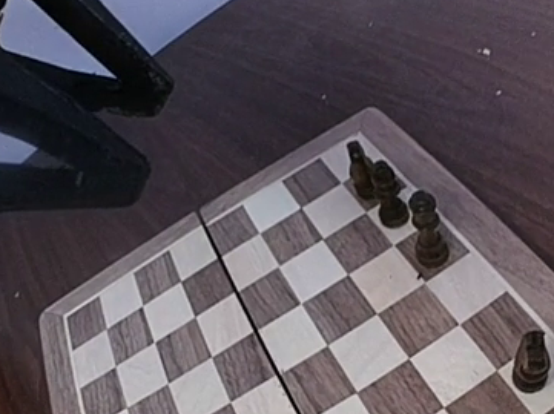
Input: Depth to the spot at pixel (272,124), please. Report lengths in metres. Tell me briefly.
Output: Close to 0.429 meters.
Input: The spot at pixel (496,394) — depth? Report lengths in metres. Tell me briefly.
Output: Looks like 0.208 meters.
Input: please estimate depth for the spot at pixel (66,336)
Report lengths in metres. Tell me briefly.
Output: Around 0.328 meters.
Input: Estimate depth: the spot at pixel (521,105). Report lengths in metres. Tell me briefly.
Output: 0.345 meters.
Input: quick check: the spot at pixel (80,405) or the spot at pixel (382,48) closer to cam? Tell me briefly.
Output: Should be the spot at pixel (80,405).
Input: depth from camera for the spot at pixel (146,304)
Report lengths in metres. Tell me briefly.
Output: Roughly 0.319 meters from the viewpoint.
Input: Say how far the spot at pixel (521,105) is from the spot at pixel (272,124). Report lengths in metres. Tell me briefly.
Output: Estimated: 0.199 meters.
